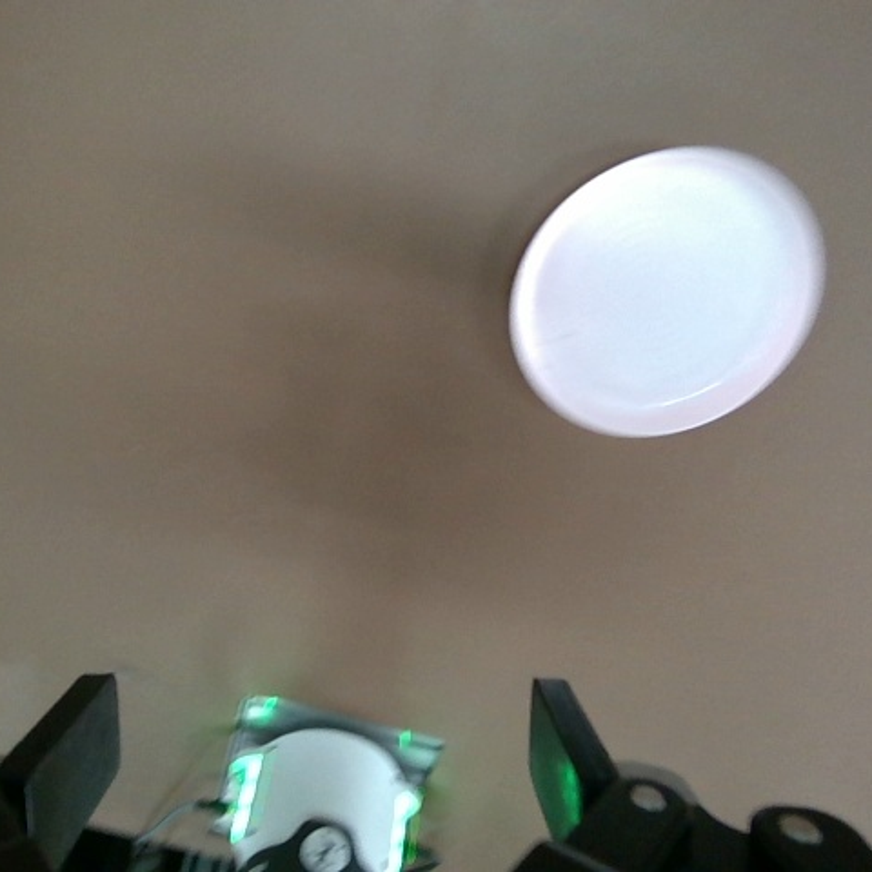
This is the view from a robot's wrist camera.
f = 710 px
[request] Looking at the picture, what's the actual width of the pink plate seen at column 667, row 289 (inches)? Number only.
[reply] 7.9
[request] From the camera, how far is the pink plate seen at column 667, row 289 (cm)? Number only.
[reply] 45.5
